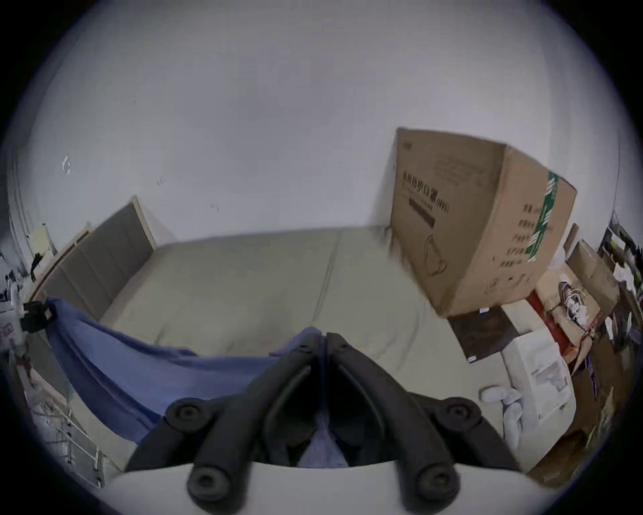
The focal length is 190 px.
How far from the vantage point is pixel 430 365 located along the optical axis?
14.91 inches

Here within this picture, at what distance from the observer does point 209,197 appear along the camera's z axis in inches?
33.09

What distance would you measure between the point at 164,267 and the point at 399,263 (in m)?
1.136

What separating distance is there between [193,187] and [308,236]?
669mm

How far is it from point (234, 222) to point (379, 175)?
762 millimetres

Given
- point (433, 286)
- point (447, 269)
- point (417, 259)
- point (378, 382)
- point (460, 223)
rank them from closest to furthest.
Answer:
point (378, 382)
point (460, 223)
point (447, 269)
point (433, 286)
point (417, 259)

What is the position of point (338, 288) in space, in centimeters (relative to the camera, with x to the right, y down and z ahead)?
(5.7, 10.0, 62.3)

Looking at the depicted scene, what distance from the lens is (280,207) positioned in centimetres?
89.2

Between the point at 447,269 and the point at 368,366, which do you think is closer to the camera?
the point at 368,366

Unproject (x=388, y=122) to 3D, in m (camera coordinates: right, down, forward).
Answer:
(0.292, -0.586, 0.654)

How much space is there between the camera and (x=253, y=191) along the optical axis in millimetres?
837

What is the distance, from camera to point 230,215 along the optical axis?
0.906 metres

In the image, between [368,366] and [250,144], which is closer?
[368,366]

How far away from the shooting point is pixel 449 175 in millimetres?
409

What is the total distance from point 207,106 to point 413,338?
3.861 ft

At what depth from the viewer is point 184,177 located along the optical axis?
76.2 cm

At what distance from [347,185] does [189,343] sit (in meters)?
0.877

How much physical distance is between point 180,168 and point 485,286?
4.425ft

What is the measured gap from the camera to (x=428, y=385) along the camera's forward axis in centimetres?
33.9

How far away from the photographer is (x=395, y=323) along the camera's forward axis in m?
0.497

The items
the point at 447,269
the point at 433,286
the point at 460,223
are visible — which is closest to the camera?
the point at 460,223

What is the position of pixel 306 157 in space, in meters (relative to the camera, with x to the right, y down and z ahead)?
(-0.064, -0.439, 0.754)

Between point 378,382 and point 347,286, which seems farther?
point 347,286
